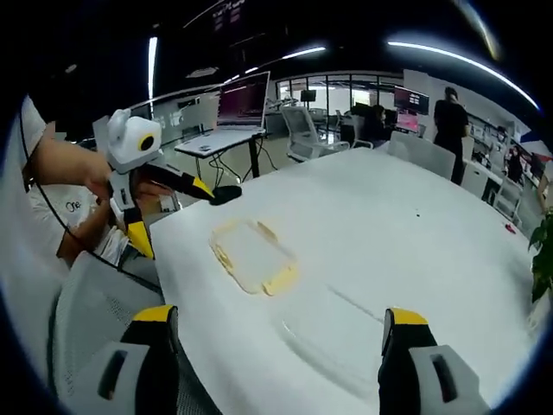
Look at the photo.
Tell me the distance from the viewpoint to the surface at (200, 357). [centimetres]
roughly 18.0 cm

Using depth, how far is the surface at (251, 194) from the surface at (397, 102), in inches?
roughly 108.2 in

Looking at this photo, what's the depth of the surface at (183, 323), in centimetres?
roughly 22.1 cm

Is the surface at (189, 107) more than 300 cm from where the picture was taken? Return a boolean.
true

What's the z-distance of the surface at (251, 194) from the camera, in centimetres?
roughly 53.7 cm

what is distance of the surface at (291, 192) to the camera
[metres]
roughly 0.527 m

